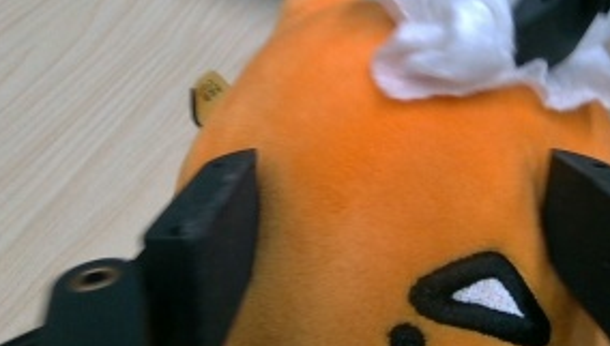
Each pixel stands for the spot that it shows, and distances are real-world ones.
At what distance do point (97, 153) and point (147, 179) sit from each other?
0.031 meters

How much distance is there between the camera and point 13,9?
0.306 metres

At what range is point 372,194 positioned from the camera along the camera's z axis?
8.5 centimetres

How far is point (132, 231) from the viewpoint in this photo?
199mm

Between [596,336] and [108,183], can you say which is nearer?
[596,336]

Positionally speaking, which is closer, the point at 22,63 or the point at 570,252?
the point at 570,252

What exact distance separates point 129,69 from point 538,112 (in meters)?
0.222

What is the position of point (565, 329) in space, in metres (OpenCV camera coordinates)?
(0.046, 0.028, 0.079)

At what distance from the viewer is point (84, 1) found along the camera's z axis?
0.307 metres

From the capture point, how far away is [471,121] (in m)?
0.093

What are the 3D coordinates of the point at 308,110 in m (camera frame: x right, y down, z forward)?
(0.001, -0.013, 0.095)

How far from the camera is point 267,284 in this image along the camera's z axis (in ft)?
0.282

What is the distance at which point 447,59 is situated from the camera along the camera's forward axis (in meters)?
0.095

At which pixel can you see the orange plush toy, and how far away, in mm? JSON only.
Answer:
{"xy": [379, 248], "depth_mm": 81}

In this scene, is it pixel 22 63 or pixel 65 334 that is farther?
pixel 22 63

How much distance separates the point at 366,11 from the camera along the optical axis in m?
0.103

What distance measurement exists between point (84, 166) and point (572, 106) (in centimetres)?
20.2

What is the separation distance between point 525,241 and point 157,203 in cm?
16.0
